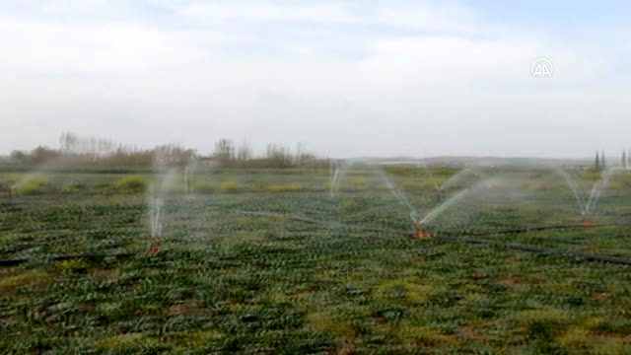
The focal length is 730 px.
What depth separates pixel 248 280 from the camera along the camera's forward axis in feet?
28.9

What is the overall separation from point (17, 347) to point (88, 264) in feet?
14.3

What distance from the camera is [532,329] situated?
21.3ft

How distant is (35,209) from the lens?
19.4 metres

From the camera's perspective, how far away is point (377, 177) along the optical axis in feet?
146

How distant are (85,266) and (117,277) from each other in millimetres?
1148

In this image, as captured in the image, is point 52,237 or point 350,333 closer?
point 350,333

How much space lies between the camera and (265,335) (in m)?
6.22

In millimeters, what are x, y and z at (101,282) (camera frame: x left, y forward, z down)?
(2567, 8695, 1257)

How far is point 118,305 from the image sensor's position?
7426mm

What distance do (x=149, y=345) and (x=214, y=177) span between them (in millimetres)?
32252

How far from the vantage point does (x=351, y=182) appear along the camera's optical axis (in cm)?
3816

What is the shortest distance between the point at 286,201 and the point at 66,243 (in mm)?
12217

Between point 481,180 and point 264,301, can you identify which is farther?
point 481,180

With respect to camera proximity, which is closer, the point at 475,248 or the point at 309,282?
the point at 309,282

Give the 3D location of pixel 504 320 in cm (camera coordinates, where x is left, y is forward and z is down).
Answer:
(-177, 683, 135)

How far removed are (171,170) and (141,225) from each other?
1794 centimetres

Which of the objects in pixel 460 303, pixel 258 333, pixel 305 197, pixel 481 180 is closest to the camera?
pixel 258 333

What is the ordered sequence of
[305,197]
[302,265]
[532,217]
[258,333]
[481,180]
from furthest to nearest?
[481,180]
[305,197]
[532,217]
[302,265]
[258,333]

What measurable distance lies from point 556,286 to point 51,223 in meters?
11.4

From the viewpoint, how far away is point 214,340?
6059 millimetres

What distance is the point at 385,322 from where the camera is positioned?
6.77m

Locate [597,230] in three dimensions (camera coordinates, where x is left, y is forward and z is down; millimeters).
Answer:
(-5844, 15031, 1091)
